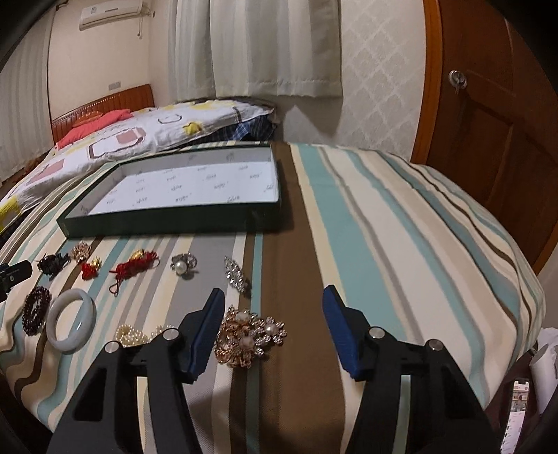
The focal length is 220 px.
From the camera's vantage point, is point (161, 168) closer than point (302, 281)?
No

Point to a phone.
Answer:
(516, 412)

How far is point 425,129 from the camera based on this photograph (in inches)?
21.83

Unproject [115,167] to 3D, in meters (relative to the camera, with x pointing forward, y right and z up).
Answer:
(0.337, -0.327, 0.150)

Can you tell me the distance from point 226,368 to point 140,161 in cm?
41.1

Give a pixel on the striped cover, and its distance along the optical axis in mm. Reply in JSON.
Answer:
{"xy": [384, 244], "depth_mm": 205}

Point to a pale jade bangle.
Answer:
(72, 320)

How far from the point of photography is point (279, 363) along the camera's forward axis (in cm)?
11.9

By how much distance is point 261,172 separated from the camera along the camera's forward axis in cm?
33.7

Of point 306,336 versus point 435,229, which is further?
point 435,229

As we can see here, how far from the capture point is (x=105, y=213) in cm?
19.2

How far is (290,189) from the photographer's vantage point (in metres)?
0.290

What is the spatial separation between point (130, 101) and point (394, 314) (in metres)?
3.023

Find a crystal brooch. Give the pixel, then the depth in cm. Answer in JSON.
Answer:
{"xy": [237, 276], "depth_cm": 16.4}

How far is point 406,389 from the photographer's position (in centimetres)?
9.4

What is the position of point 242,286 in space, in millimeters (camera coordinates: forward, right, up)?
(160, -23, -36)

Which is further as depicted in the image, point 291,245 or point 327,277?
point 291,245

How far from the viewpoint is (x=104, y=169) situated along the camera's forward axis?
438 millimetres

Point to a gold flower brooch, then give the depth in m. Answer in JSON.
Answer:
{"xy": [246, 337], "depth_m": 0.126}

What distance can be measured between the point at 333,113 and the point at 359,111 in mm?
123

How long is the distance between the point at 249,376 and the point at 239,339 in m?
0.026

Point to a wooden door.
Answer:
(495,122)

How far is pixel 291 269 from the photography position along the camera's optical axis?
18.1 cm
